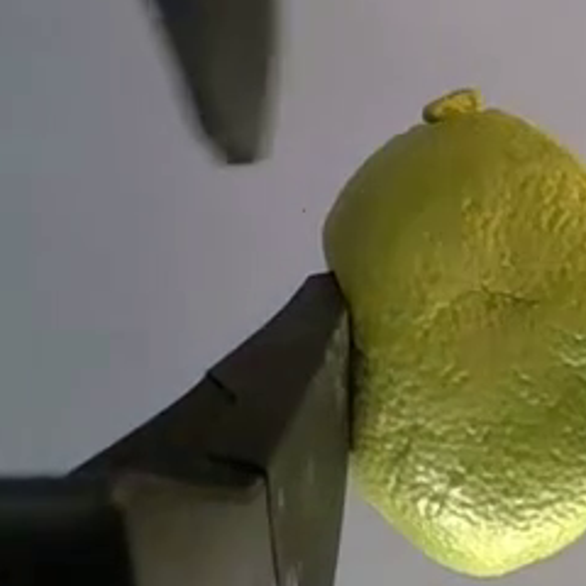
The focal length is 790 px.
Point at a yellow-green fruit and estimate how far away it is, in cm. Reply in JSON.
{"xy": [477, 252], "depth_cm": 9.7}
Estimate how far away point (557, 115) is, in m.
0.293
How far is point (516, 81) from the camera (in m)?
0.288
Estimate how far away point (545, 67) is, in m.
0.295
